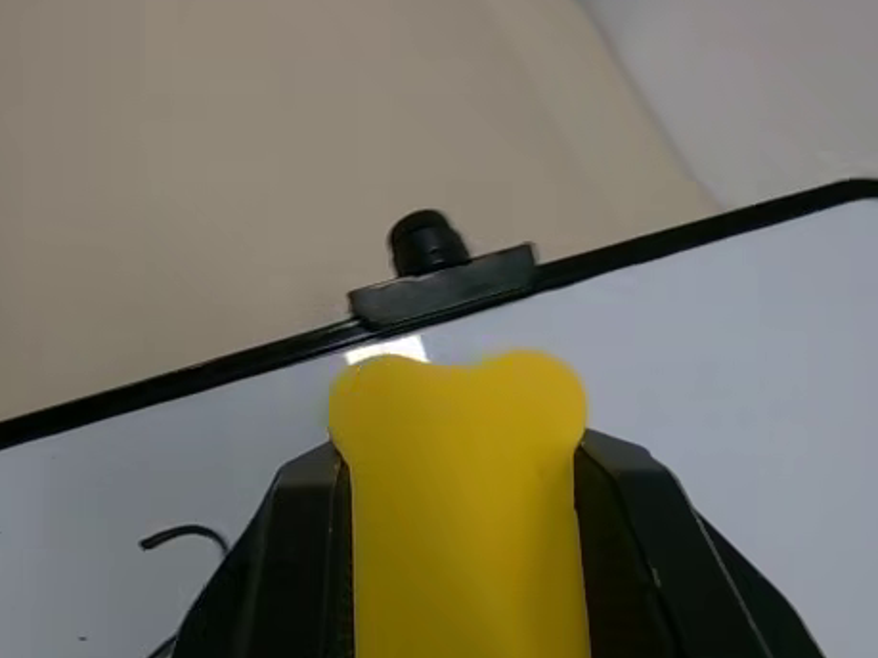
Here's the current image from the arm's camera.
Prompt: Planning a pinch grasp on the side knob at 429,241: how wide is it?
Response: It's about 0.5 in across.

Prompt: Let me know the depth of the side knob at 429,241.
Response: Estimated at 5.0 in.

